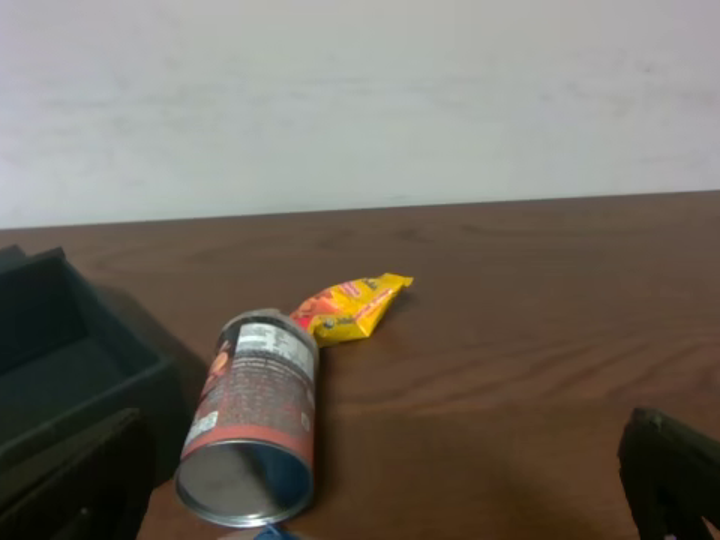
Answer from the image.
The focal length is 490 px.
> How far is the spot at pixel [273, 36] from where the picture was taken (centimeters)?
It's 50.4 centimeters away.
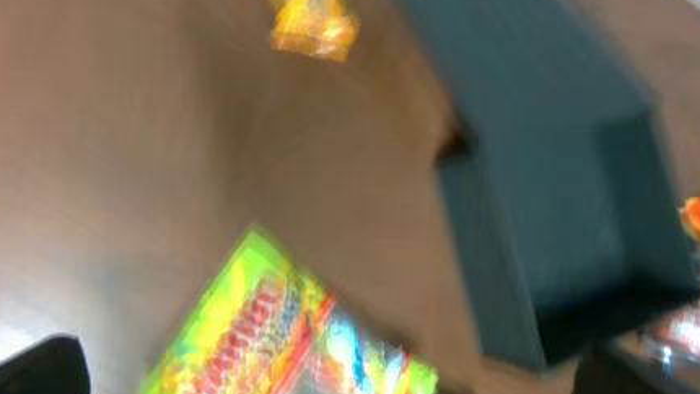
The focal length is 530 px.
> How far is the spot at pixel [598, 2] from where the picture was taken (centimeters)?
It's 57.1 centimeters away.
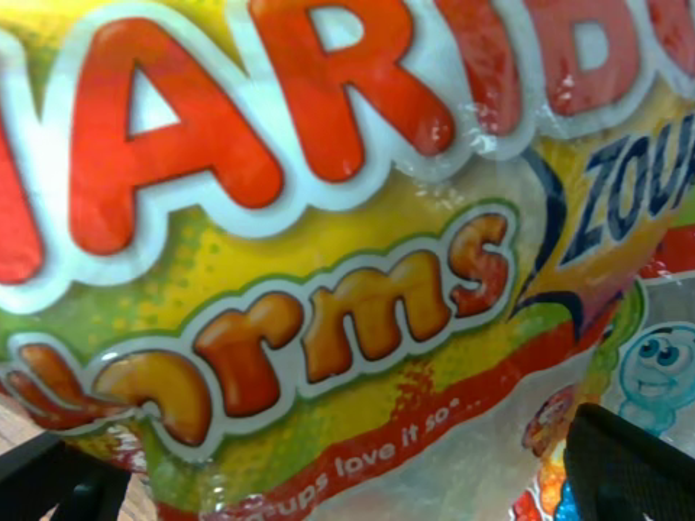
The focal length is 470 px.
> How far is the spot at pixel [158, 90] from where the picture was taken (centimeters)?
It's 4.8 centimeters away.
